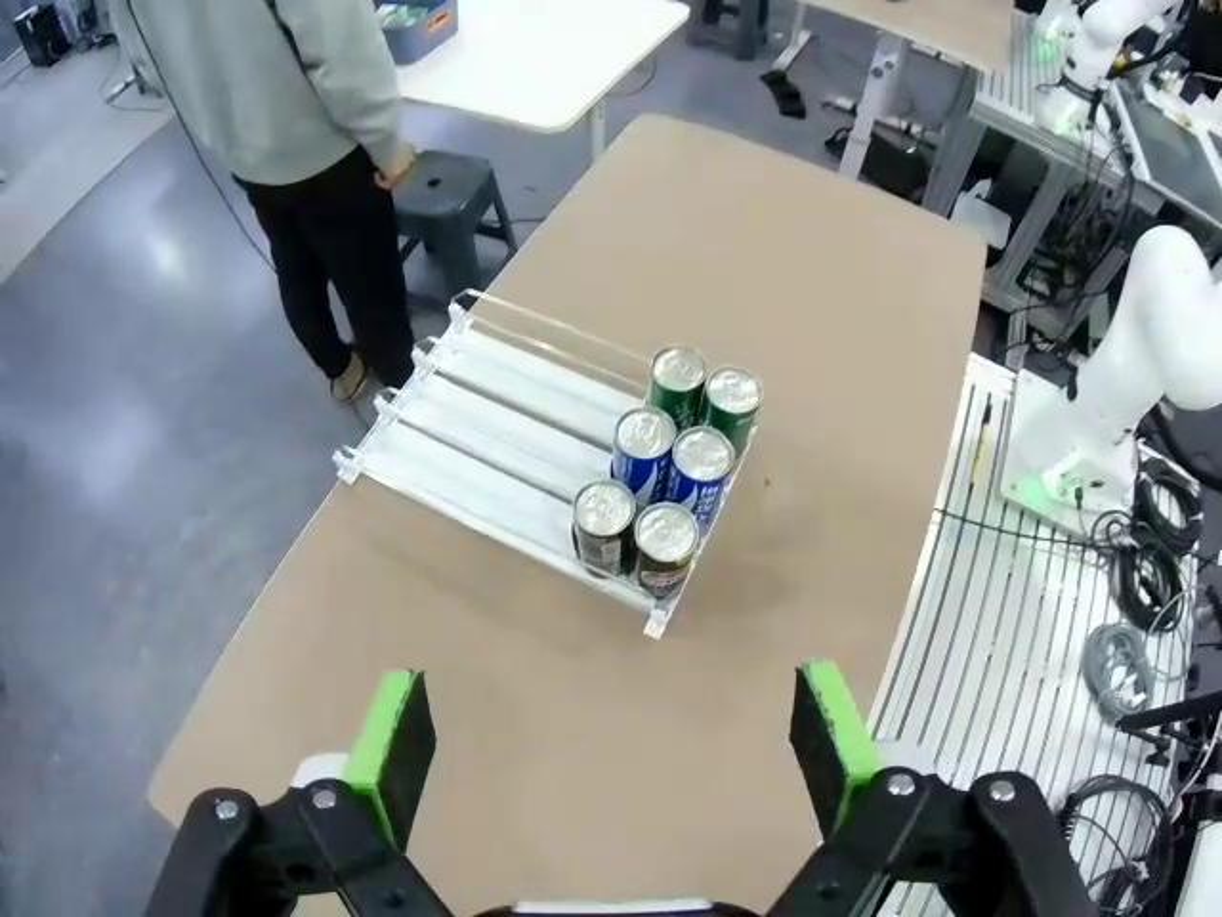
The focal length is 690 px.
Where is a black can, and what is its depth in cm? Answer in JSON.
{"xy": [604, 505], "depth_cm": 56.5}
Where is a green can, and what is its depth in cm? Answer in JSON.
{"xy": [676, 373], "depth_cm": 60.8}
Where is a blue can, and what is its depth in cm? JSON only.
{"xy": [646, 428], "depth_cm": 58.1}
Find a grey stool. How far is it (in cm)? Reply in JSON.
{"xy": [447, 191], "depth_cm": 162.0}
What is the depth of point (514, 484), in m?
0.703
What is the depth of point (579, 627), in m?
0.641
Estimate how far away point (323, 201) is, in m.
1.073
